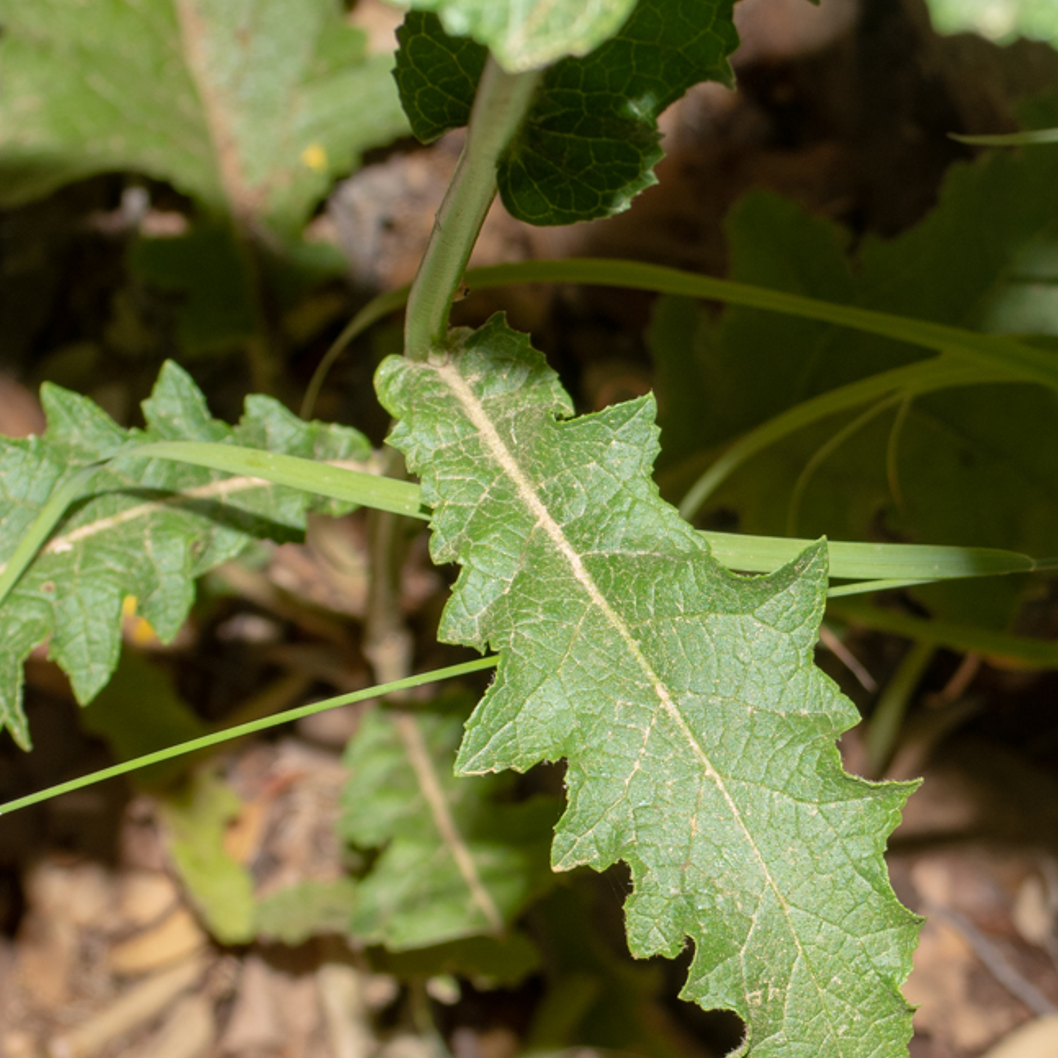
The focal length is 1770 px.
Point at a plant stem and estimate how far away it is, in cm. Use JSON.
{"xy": [463, 206], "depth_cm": 16.6}
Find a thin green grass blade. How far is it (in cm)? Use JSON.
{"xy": [720, 542], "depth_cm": 18.3}
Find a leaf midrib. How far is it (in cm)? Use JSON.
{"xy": [627, 638], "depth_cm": 17.3}
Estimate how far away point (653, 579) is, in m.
0.173
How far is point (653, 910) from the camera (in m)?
0.167
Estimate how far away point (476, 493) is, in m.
0.180
